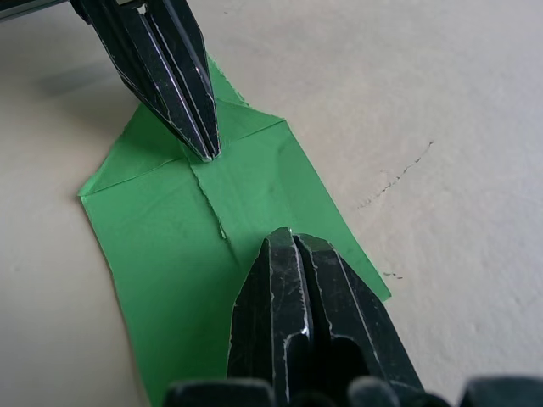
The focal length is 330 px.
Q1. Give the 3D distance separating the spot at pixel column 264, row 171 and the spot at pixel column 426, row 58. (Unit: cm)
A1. 9.9 cm

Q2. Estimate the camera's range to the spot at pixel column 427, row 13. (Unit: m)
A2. 0.169 m

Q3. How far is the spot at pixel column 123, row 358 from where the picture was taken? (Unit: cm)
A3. 9.3 cm

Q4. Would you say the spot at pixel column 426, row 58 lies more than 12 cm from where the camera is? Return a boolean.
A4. true

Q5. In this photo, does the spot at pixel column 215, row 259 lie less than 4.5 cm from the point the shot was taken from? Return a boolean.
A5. false

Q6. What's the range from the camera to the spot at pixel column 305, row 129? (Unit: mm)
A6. 133 mm

